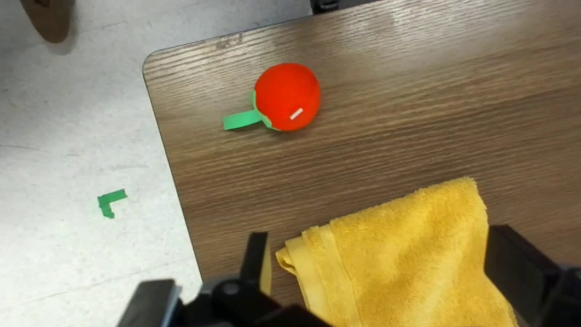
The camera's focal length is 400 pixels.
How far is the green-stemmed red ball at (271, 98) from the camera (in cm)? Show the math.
Physical size ≈ 4.6 cm
Endpoints: (271, 129), (272, 66)
Size in pixels = √((272 − 271)² + (129 − 66)²) = 63 px
Depth = focal length × physical size / size in pixels = 400 × 4.6 / 63 = 29.2 cm
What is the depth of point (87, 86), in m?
0.964
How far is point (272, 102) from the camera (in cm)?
28.9
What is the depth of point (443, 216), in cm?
34.0
